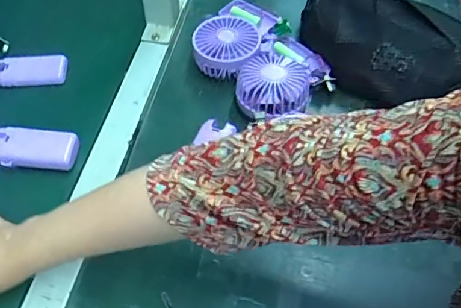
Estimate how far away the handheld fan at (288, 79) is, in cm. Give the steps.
Endpoints: (309, 49), (246, 116)
Physical size ≈ 11.2 cm
Apparent size = √((309 - 246)² + (116 - 49)²) = 92 px
Focal length ≈ 470 px
Depth = focal length · physical size / apparent size = 470 · 11.2 / 92 = 57.2 cm
